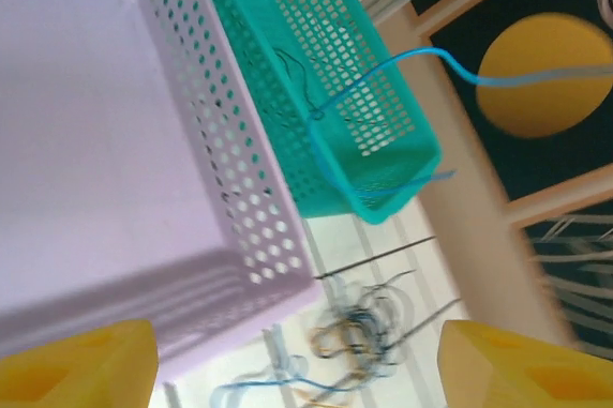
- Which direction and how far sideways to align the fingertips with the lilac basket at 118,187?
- 5.3in to the left
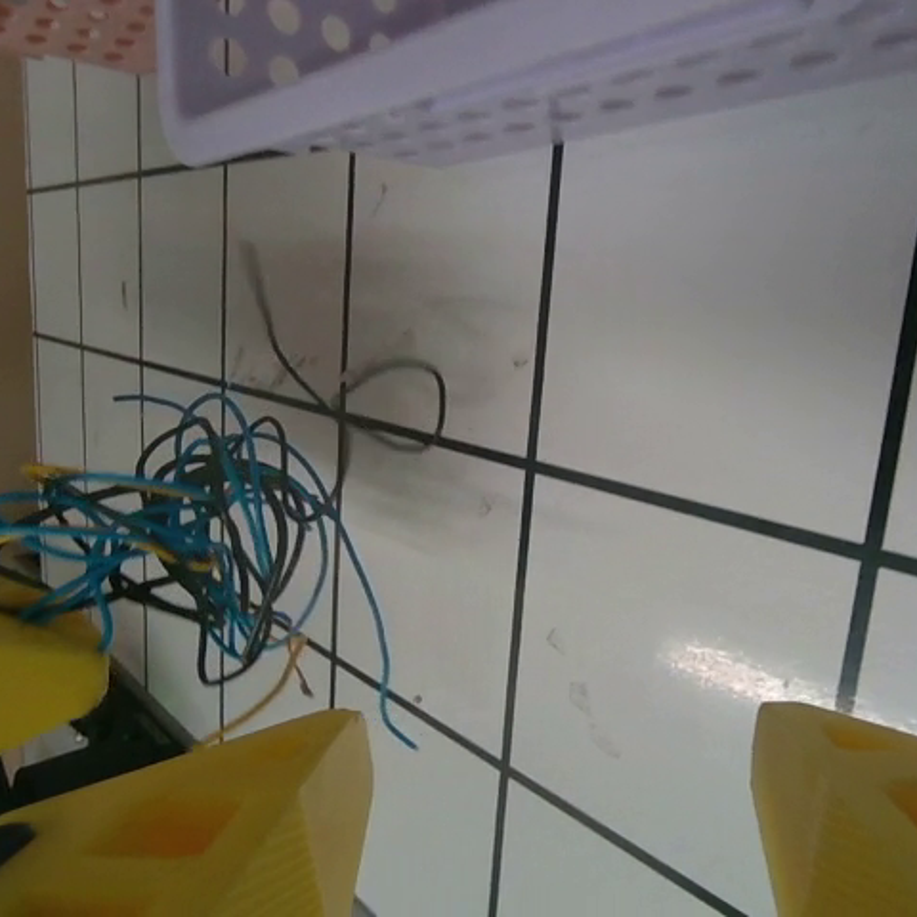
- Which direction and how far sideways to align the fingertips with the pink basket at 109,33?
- 7.7in to the left
